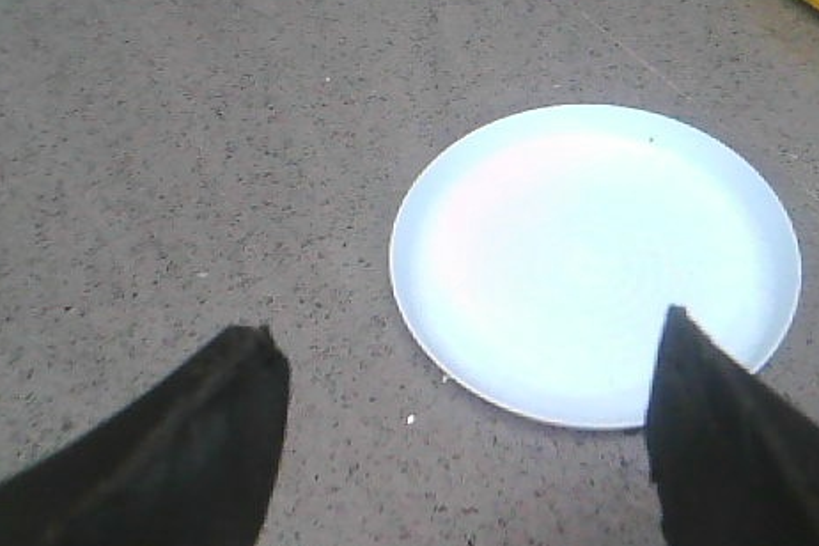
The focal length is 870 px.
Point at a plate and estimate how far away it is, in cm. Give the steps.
Location: (555, 231)
Edge pixels: (421, 343), (763, 180)
Span in the image = √((763 - 421)² + (343 - 180)²) = 379 px
Real span ≈ 18.0 cm
Depth = focal length · real span / span in the image = 870 · 18.0 / 379 = 41.3 cm
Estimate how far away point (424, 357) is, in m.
0.384
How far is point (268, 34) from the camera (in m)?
0.547
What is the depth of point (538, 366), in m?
0.372
